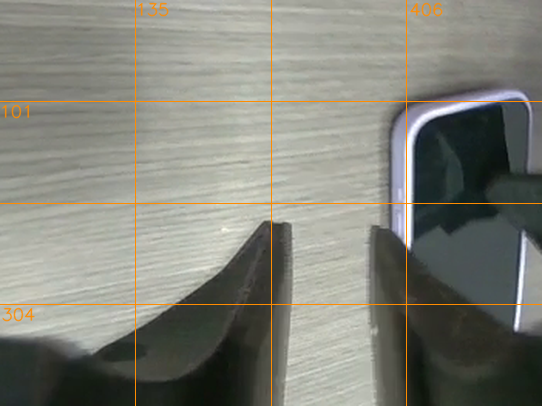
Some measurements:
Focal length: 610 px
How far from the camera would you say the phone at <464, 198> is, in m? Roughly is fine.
0.26 m.
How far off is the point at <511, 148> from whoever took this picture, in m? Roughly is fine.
0.27 m.
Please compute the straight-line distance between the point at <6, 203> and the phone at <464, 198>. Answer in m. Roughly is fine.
0.18 m.
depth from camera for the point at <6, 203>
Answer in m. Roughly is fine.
0.19 m.
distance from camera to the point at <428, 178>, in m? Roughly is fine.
0.25 m.
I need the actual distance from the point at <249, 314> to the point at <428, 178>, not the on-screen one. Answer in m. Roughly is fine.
0.17 m.
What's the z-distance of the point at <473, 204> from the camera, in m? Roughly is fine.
0.27 m.
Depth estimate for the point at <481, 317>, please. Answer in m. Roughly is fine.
0.09 m.
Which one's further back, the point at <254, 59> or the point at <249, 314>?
The point at <254, 59>.
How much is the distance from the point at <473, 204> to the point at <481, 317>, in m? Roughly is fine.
0.19 m.
